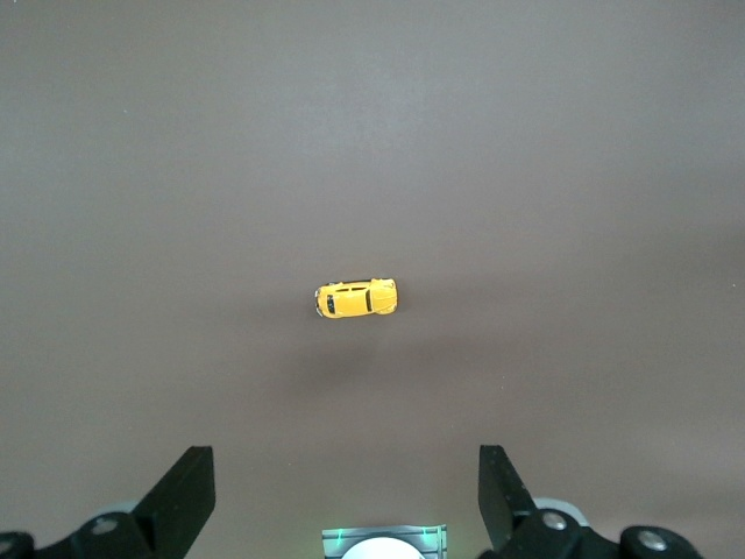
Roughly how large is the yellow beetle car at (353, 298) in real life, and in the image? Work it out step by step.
Actual size ≈ 10.9 cm
Edges: (315, 302), (396, 294)
Size in pixels = √((396 - 315)² + (302 - 294)²) = 81 px
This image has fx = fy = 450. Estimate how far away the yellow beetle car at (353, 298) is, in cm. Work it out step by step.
Distance = focal length × actual size / size in pixels = 450 × 10.9 / 81 = 60.6 cm
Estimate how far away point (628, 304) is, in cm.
62.4
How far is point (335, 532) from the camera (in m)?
0.704
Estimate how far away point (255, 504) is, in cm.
69.3
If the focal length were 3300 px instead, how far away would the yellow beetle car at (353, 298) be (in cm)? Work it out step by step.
Distance = focal length × actual size / size in pixels = 3300 × 10.9 / 81 = 444.1 cm
